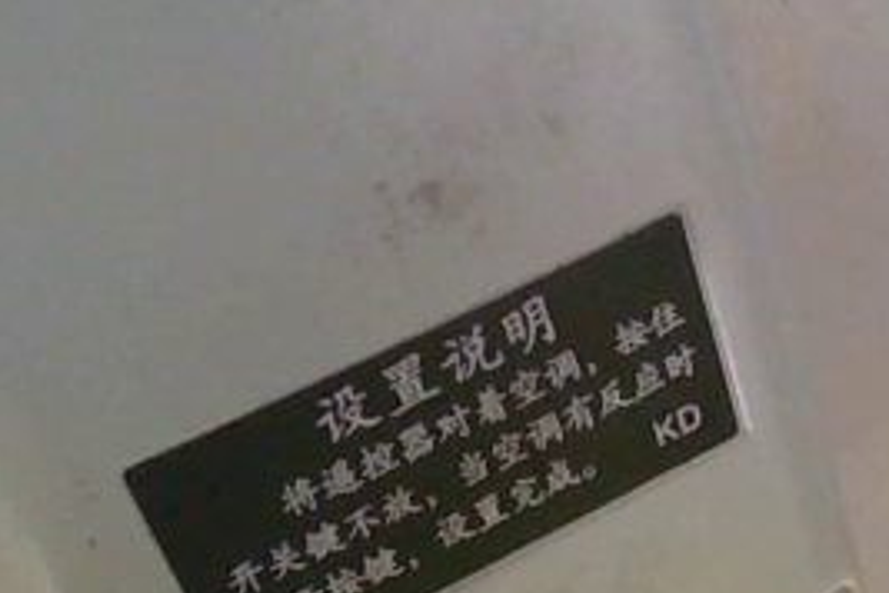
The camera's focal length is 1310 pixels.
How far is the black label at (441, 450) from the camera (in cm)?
8.0
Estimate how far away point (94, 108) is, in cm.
6.7
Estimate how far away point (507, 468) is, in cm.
8.2
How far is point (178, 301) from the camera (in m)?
0.071
